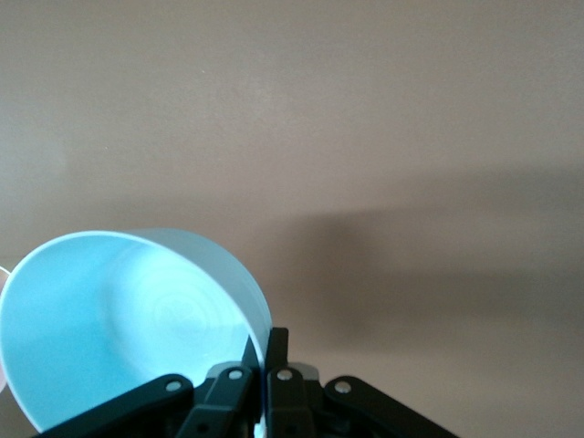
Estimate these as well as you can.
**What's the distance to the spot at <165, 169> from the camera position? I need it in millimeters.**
314 mm

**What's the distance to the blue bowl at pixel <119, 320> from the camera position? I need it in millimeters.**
178 mm

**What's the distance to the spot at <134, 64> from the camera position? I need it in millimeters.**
300 mm

